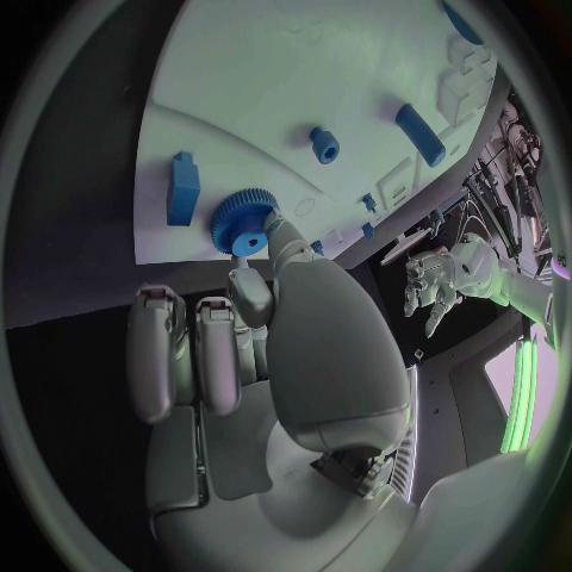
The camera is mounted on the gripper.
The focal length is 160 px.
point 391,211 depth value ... 0.246 m.
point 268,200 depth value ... 0.112 m.
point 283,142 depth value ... 0.072 m.
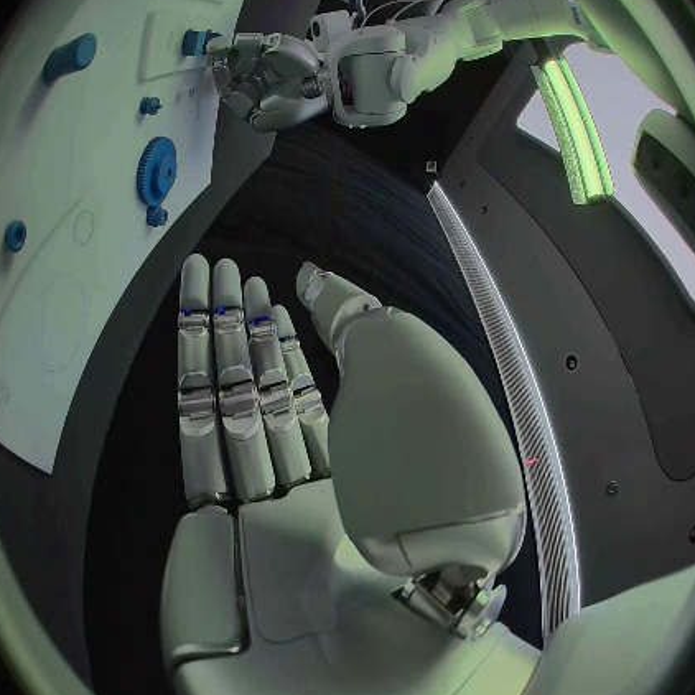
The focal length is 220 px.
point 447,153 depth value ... 2.318 m.
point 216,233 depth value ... 0.636 m.
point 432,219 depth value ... 2.111 m.
